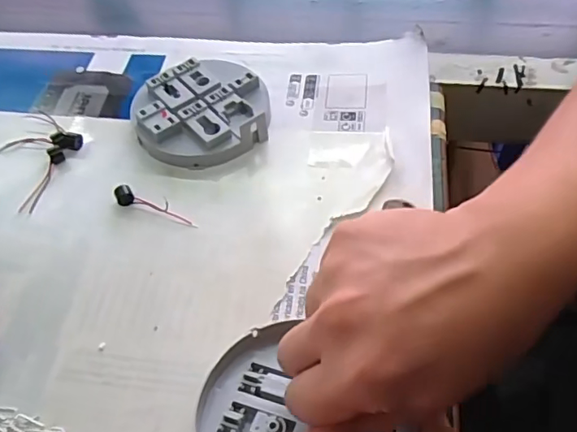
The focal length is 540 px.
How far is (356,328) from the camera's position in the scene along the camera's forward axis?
20.9 centimetres

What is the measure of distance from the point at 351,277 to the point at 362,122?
20.7 centimetres

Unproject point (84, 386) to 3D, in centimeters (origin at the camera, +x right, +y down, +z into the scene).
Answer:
(-11.4, 9.6, 30.0)

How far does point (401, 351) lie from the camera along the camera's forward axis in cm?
20.4

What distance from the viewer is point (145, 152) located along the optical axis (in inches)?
15.63

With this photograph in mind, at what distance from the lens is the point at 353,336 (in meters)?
0.209

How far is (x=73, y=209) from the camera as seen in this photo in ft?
1.223

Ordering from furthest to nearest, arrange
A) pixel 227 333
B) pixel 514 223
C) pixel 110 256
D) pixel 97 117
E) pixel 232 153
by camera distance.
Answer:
pixel 97 117 > pixel 232 153 > pixel 110 256 > pixel 227 333 > pixel 514 223

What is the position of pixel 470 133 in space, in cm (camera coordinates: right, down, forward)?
(16.7, -7.6, 49.2)

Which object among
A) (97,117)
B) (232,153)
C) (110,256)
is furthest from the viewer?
(97,117)

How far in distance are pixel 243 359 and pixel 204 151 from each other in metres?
0.154

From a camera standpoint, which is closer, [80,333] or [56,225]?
[80,333]

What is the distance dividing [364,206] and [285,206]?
0.054m

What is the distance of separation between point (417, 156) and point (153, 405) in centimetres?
23.4

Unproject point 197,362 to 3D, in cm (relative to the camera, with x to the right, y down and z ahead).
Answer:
(-5.1, 8.3, 30.3)

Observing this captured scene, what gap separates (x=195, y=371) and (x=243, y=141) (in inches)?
6.45

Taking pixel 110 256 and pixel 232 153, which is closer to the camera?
pixel 110 256

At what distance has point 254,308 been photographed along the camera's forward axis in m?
0.323

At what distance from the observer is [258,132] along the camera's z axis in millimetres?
392

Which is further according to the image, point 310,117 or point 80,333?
point 310,117

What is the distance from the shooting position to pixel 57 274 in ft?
1.124

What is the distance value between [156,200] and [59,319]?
9.8 centimetres

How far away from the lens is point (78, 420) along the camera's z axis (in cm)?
28.9
